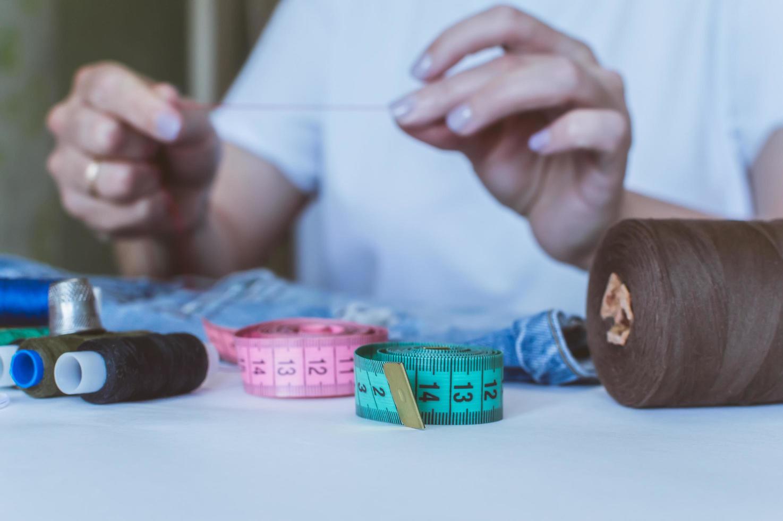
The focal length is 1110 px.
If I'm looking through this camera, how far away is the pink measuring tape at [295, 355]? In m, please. 0.376 metres.
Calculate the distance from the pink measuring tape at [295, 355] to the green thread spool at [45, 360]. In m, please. About 0.081 metres.
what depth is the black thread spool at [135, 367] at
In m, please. I'd say 0.352 metres.
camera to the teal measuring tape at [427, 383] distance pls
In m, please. 0.339 metres from the camera.
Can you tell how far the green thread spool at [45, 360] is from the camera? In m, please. Around 0.358 metres.
